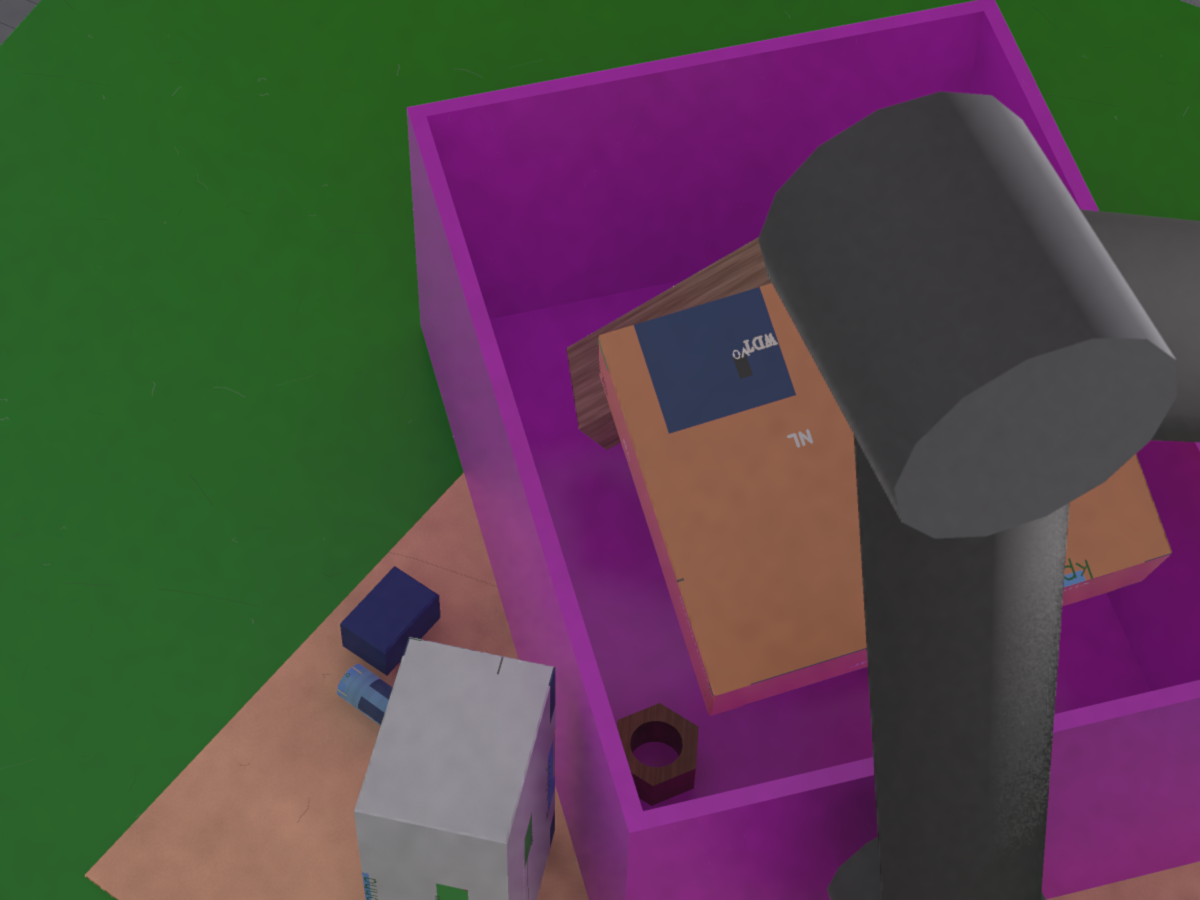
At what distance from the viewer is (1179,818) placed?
1.178 meters

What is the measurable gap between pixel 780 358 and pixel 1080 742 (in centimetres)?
20.3

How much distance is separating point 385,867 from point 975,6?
20.68 inches

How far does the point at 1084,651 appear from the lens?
1.287m

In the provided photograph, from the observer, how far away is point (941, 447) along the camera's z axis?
2.055 ft

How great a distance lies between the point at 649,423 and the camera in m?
1.104

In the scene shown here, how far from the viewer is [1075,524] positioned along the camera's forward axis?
1.093 m

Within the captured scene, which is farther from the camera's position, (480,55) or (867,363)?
(480,55)

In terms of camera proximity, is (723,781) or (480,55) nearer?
(723,781)

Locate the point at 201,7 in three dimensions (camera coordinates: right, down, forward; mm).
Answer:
(-233, -259, 1536)

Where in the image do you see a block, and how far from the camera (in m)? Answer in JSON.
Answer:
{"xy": [390, 620], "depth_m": 1.267}

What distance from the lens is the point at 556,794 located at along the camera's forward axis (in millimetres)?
1240

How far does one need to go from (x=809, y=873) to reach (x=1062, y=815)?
0.380 feet

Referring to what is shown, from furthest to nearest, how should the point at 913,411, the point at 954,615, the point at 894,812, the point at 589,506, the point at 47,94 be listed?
1. the point at 47,94
2. the point at 589,506
3. the point at 894,812
4. the point at 954,615
5. the point at 913,411

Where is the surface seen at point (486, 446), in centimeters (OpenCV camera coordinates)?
(-5.3, -0.2, 123.2)

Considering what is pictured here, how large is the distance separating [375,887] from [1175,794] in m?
0.353

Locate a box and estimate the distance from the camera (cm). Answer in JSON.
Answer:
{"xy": [460, 779], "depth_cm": 107.3}

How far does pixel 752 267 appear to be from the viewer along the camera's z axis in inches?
49.25

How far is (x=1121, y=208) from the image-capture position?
4.784 ft
